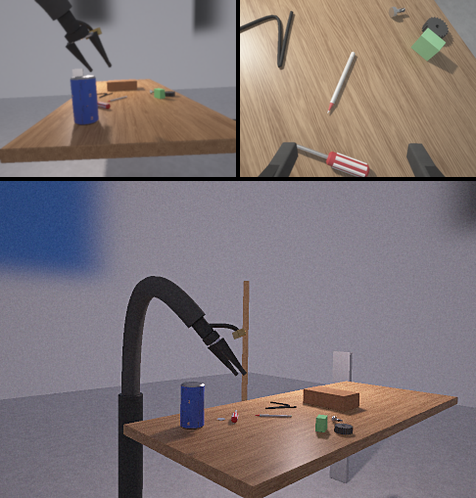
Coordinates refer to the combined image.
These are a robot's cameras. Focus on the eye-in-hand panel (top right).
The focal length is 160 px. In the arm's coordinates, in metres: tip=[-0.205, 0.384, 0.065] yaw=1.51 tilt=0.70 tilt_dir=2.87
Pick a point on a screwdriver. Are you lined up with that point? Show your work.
Screwdriver: at (341, 162)
Spot straight below the gripper: (337, 147)
Error right in the picture ~ 0.005 m
Error up in the picture ~ -0.018 m
Picture right, in the arm's axes = (cos(yaw), sin(yaw)) = (cos(1.51), sin(1.51)) = (0.061, 0.998)
Picture up, in the arm's axes = (-sin(yaw), cos(yaw)) = (-0.998, 0.061)
Move = error right * picture right + error up * picture up = 0.005 * (0.061, 0.998) + (-0.018) * (-0.998, 0.061) = (0.018, 0.004) m
New position = tip + move = (-0.205, 0.384) + (0.018, 0.004) = (-0.187, 0.388) m
Distance to move = sqrt(0.018**2 + 0.004**2) = 0.018 m
Lined up (within 0.02 m)? 0.018 < 0.02, so yes
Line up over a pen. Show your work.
Pen: at (341, 81)
Spot straight below the gripper: (337, 147)
Error right in the picture ~ 0.004 m
Error up in the picture ~ 0.103 m
Picture right, in the arm's axes = (cos(yaw), sin(yaw)) = (cos(1.51), sin(1.51)) = (0.061, 0.998)
Picture up, in the arm's axes = (-sin(yaw), cos(yaw)) = (-0.998, 0.061)
Move = error right * picture right + error up * picture up = 0.004 * (0.061, 0.998) + 0.103 * (-0.998, 0.061) = (-0.103, 0.010) m
New position = tip + move = (-0.205, 0.384) + (-0.103, 0.010) = (-0.308, 0.394) m
Distance to move = sqrt((-0.103)**2 + 0.010**2) = 0.103 m
Lined up before the move (within 0.02 m)? 0.103 >= 0.02, so no
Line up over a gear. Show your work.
Gear: at (436, 27)
Spot straight below the gripper: (337, 147)
Error right in the picture ~ 0.196 m
Error up in the picture ~ 0.238 m
Picture right, in the arm's axes = (cos(yaw), sin(yaw)) = (cos(1.51), sin(1.51)) = (0.061, 0.998)
Picture up, in the arm's axes = (-sin(yaw), cos(yaw)) = (-0.998, 0.061)
Move = error right * picture right + error up * picture up = 0.196 * (0.061, 0.998) + 0.238 * (-0.998, 0.061) = (-0.226, 0.210) m
New position = tip + move = (-0.205, 0.384) + (-0.226, 0.210) = (-0.431, 0.594) m
Distance to move = sqrt((-0.226)**2 + 0.210**2) = 0.309 m
Lined up before the move (within 0.02 m)? 0.309 >= 0.02, so no
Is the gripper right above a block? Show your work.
Block: at (428, 45)
Spot straight below the gripper: (337, 147)
Error right in the picture ~ 0.155 m
Error up in the picture ~ 0.176 m
Picture right, in the arm's axes = (cos(yaw), sin(yaw)) = (cos(1.51), sin(1.51)) = (0.061, 0.998)
Picture up, in the arm's axes = (-sin(yaw), cos(yaw)) = (-0.998, 0.061)
Move = error right * picture right + error up * picture up = 0.155 * (0.061, 0.998) + 0.176 * (-0.998, 0.061) = (-0.166, 0.165) m
New position = tip + move = (-0.205, 0.384) + (-0.166, 0.165) = (-0.371, 0.549) m
Distance to move = sqrt((-0.166)**2 + 0.165**2) = 0.234 m
Lined up (within 0.02 m)? 0.234 >= 0.02, so no
